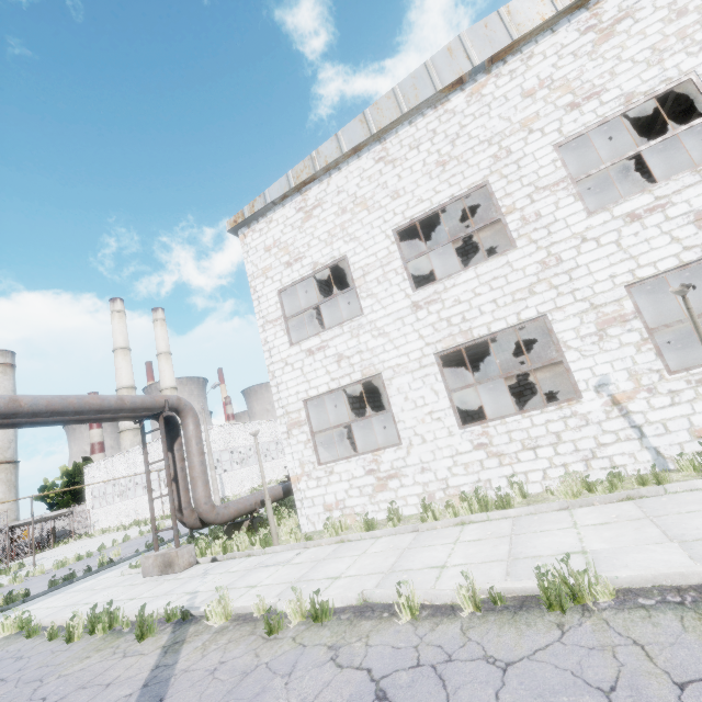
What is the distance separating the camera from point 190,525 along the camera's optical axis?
12094 mm

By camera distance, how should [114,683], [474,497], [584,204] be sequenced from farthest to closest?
[584,204] → [474,497] → [114,683]

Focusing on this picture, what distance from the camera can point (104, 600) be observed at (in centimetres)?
933

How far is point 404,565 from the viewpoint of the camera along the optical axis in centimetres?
606

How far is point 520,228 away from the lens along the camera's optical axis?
8.97 m

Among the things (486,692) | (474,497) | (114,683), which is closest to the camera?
(486,692)

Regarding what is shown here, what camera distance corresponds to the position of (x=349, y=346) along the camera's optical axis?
35.5ft

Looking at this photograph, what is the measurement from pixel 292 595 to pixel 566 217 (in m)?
10.1

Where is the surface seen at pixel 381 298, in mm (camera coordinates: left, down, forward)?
(-904, -1561, 10516)

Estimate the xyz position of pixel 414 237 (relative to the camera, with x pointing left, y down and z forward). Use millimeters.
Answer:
(-3291, -5923, 18312)

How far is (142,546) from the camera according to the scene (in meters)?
18.2

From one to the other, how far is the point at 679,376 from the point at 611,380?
1.16 metres

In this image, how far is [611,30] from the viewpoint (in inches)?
336

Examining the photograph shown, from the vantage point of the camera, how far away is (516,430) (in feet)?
28.0

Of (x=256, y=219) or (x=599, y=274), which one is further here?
(x=256, y=219)

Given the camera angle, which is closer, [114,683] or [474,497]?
[114,683]

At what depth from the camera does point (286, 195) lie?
12477 mm

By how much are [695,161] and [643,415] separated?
14.6 metres

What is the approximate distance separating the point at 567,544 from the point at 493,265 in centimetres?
649

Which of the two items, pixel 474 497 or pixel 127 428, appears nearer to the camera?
pixel 474 497

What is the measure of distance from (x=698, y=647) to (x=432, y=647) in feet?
7.27

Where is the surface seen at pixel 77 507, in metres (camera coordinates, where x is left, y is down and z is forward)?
(34.06, 19.45, 43.69)

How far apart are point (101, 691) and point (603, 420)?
32.4 ft
